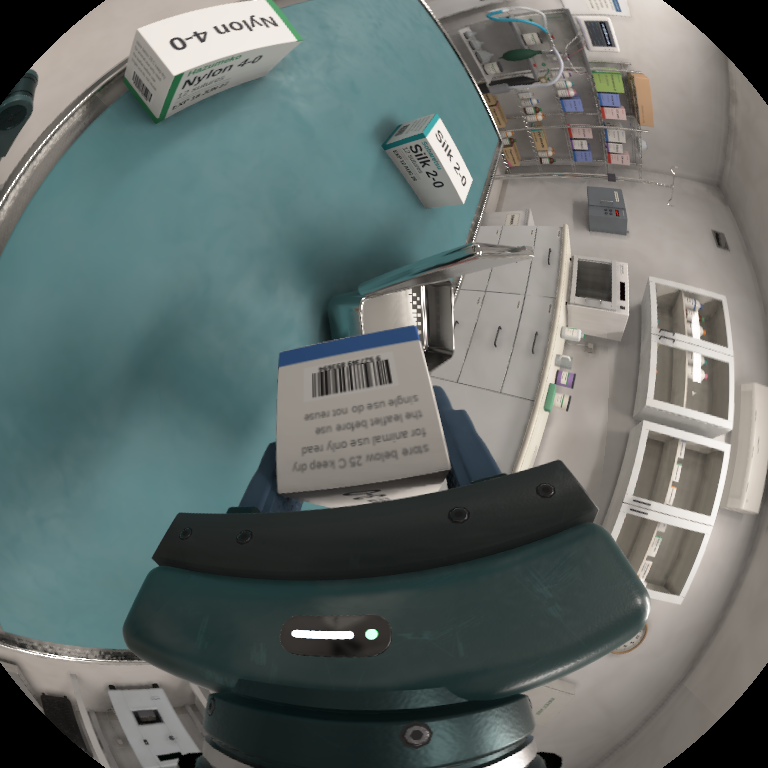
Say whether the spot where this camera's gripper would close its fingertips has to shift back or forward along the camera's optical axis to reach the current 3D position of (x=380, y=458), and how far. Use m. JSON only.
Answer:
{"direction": "back", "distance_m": 0.061}

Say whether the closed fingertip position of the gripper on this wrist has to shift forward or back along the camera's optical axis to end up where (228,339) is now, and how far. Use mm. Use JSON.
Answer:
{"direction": "forward", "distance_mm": 46}

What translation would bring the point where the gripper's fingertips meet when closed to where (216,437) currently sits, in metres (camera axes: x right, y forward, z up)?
(-0.129, 0.052, -0.027)

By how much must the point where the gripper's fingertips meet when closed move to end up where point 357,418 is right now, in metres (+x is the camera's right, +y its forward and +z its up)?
(-0.001, -0.054, 0.005)

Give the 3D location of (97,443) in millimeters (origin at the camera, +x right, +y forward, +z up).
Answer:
(-201, 125, -42)

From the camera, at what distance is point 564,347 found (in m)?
1.748

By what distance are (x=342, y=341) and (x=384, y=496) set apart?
7.0 cm

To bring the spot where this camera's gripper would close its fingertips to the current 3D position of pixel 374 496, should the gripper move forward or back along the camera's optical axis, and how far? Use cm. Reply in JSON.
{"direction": "back", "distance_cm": 3.5}

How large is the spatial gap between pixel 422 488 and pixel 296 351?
7.8cm

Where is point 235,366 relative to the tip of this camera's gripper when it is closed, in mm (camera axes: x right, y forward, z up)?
(-110, 56, 30)

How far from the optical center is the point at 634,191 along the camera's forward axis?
1602 millimetres

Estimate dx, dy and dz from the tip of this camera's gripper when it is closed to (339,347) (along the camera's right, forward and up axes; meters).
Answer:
(-0.010, -0.039, 0.031)

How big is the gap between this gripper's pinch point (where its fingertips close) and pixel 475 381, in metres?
1.388

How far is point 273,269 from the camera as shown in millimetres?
213

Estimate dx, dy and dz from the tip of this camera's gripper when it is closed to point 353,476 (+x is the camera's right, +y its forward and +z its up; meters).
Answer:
(-0.002, -0.063, -0.013)

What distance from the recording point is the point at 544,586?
0.034m

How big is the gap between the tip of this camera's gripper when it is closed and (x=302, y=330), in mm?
135

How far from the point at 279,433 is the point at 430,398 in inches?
2.19

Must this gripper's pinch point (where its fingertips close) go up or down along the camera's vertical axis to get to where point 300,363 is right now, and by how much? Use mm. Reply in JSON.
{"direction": "up", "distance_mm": 25}

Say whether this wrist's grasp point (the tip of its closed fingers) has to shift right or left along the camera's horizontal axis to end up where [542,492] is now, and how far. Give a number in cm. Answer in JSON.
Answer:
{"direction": "right", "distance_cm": 4.3}
